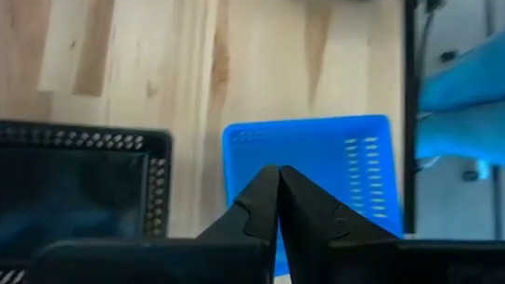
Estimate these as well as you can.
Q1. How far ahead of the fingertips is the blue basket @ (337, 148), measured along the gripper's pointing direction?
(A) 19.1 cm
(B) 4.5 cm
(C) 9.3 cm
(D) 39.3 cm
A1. A

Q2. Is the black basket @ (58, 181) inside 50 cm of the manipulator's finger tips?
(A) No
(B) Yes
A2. B

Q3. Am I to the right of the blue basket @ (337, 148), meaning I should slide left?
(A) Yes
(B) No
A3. B

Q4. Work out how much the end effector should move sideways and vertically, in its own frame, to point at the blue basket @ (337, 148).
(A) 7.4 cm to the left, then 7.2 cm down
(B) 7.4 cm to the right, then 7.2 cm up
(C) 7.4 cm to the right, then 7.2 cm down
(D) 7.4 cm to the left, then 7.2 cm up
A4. C

